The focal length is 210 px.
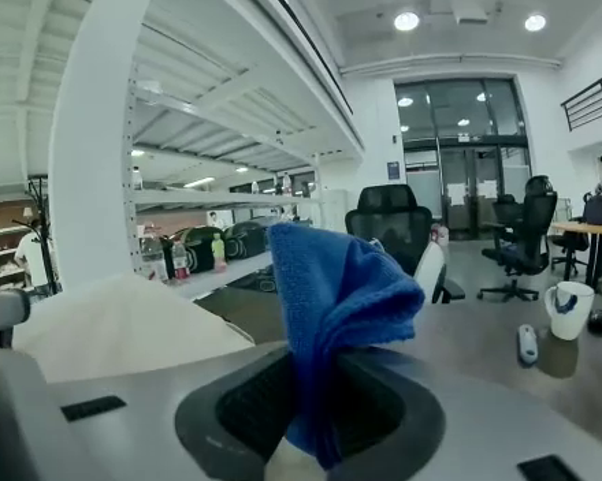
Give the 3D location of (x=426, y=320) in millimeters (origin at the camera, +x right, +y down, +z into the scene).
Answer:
(266, 173, 380)

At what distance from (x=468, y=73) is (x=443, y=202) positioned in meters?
3.519

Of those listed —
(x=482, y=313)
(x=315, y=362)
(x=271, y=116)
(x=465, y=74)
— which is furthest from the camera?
(x=465, y=74)

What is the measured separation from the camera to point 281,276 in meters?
0.095

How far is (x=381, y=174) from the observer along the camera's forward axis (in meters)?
4.851

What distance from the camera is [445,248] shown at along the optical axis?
12.890ft

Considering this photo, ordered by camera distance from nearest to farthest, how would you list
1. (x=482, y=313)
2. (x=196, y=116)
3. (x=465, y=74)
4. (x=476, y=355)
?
(x=476, y=355) < (x=482, y=313) < (x=196, y=116) < (x=465, y=74)

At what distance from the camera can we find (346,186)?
531.7 centimetres

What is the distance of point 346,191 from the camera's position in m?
5.251

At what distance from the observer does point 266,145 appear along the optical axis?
148.4 centimetres

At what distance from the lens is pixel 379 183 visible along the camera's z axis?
16.100 ft

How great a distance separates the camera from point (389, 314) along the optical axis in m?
0.089

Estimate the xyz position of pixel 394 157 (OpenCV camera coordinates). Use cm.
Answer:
(231.6, -207.6, 462.6)

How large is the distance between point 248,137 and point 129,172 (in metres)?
0.813

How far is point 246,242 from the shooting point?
55.37 inches

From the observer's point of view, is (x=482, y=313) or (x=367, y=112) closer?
(x=482, y=313)

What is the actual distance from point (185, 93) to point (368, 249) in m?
2.930

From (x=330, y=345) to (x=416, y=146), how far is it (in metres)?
5.902

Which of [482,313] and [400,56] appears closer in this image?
[482,313]

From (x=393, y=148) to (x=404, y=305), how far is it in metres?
5.557

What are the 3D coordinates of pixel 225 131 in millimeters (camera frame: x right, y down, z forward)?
(-473, -668, 1152)

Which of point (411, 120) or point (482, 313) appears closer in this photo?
point (482, 313)

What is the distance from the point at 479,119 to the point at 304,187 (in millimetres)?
5354
